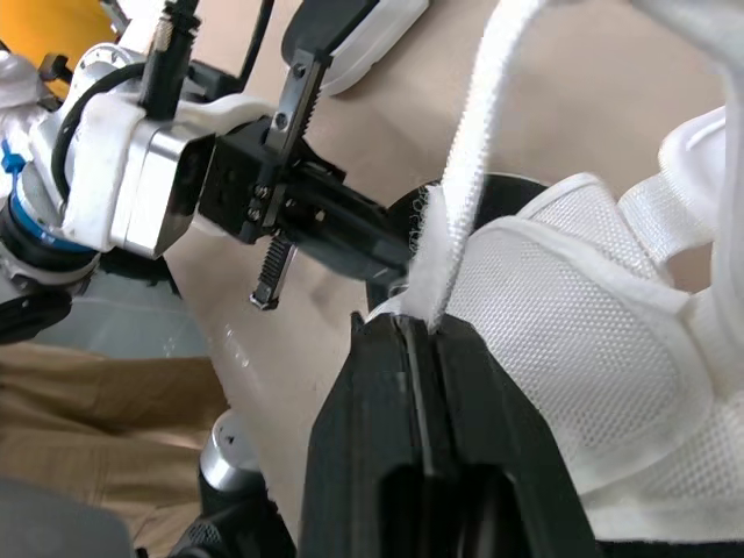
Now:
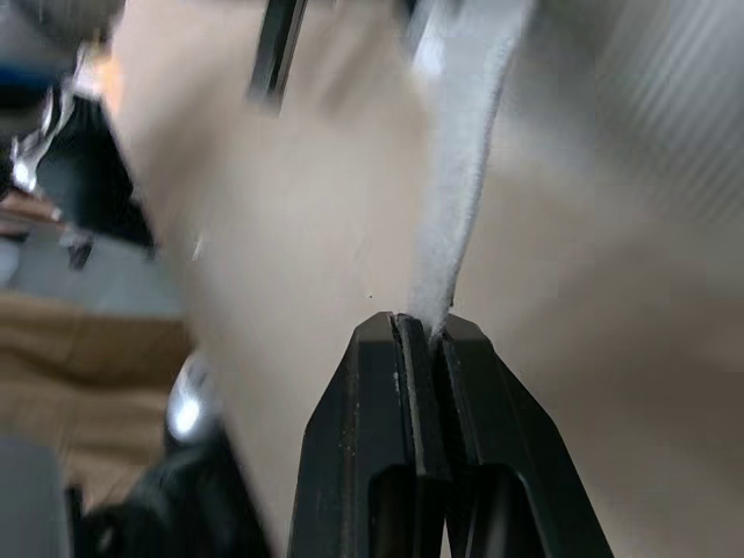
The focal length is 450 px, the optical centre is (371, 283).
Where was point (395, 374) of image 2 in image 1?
on the gripper
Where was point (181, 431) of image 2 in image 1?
[212, 486]
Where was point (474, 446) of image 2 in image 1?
on the gripper
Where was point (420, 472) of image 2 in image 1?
on the gripper
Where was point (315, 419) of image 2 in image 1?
on the gripper
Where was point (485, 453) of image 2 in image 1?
on the gripper
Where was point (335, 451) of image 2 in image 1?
on the gripper
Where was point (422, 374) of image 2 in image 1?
on the gripper
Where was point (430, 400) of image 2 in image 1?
on the gripper
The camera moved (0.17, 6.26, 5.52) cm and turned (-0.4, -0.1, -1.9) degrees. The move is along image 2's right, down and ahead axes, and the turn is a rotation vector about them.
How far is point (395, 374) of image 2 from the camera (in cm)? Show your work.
Match in image 1: it moves with the camera, so can't triangulate
Estimated depth ≈ 6.8 cm
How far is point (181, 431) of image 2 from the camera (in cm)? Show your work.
Match in image 1: (212, 486)
Lens distortion: small
Without the rotation = (212, 486) rotated by (0.4, 0.1, 1.9) degrees = (207, 477)
Shift in y = 477 - 431 = 46 px
Pixels from centre = 477 - 283 = 194 px
Depth = (focal length × move down - pixels from centre × move ahead) / shift = (450 × 6.26 - 194 × 5.52) / 46 = (2817 - 1070.88) / 46 = 1746.12 / 46 = 38.0 cm
